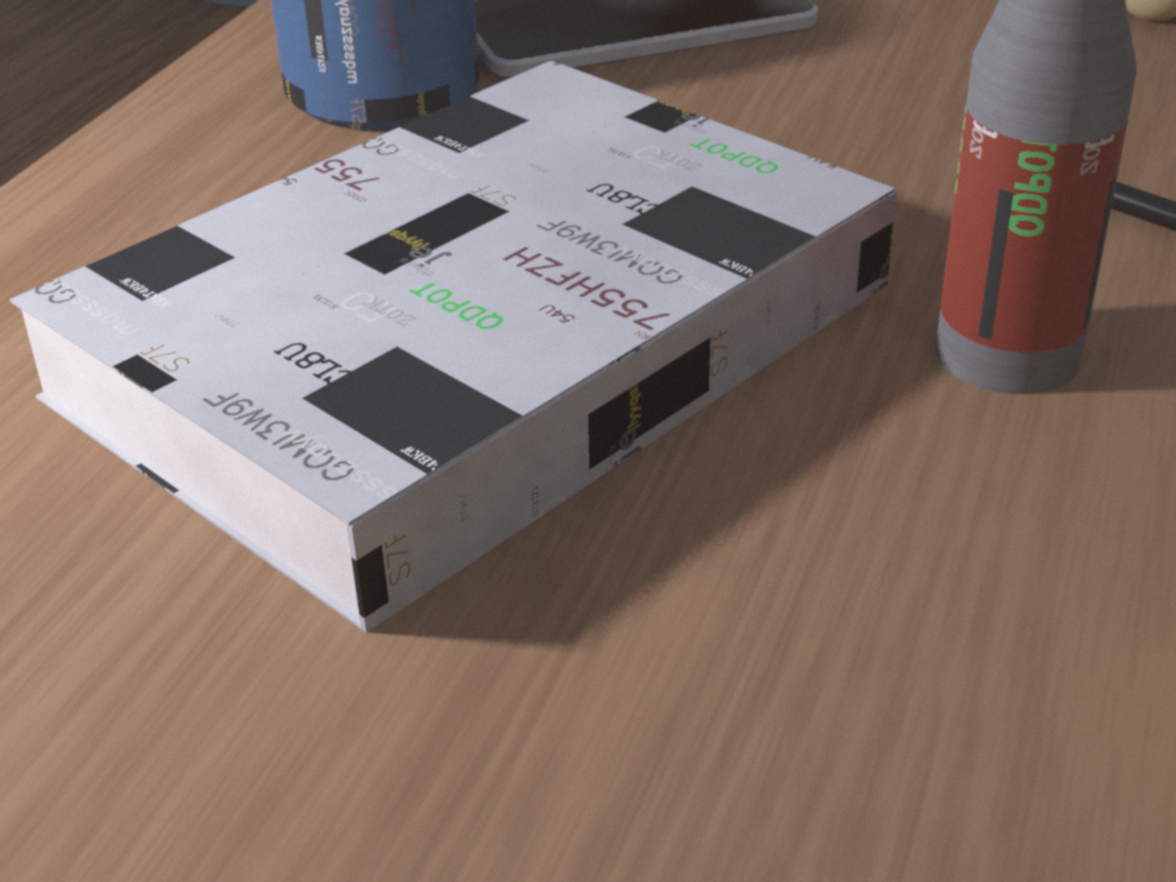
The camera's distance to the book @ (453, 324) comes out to 46 cm.
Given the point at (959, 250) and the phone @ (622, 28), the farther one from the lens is the phone @ (622, 28).
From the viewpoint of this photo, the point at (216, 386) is 44 cm away.
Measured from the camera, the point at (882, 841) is 35 cm away.
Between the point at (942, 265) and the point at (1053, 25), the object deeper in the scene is the point at (942, 265).
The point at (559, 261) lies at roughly 49 cm from the camera.
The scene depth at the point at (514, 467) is 43 cm.
